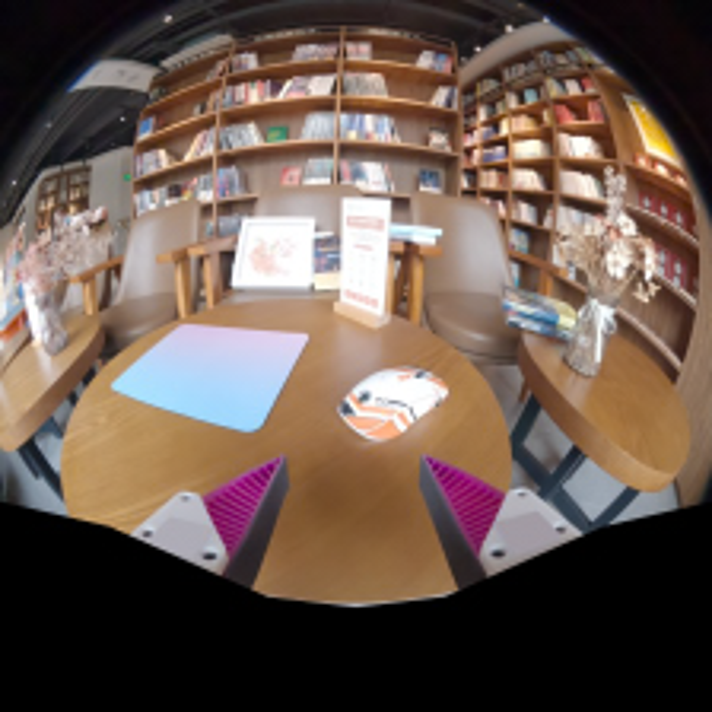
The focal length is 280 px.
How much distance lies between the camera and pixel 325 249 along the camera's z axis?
3.090 feet

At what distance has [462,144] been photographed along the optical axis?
1.418 m

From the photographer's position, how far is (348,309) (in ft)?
1.636

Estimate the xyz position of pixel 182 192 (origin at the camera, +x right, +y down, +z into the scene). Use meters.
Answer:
(-1.379, -1.292, 1.586)

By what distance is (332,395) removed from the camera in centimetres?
31.5

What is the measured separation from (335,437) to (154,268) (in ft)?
3.895

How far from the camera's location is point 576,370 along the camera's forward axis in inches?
14.56

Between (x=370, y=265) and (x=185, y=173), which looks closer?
(x=370, y=265)

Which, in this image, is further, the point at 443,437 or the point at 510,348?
the point at 510,348

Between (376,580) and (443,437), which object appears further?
(443,437)

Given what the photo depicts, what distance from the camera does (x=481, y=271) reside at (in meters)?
1.039

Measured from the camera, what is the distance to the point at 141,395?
0.276m

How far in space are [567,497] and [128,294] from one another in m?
1.886

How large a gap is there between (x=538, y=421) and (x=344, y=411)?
3.752ft

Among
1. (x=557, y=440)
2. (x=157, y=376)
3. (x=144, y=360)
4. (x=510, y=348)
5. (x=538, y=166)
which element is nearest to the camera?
(x=157, y=376)

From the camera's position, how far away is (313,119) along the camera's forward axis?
1326 millimetres

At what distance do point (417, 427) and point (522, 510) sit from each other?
19.9 cm

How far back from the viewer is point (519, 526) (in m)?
0.070

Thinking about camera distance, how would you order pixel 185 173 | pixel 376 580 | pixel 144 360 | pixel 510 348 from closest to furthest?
1. pixel 376 580
2. pixel 144 360
3. pixel 510 348
4. pixel 185 173

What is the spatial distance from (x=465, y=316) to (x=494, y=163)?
2954 mm

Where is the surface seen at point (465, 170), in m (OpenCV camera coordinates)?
(1.674, -2.828, 3.309)

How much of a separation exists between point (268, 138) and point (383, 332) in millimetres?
1997

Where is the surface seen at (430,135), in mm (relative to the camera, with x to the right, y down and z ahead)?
(537, -1585, 1471)
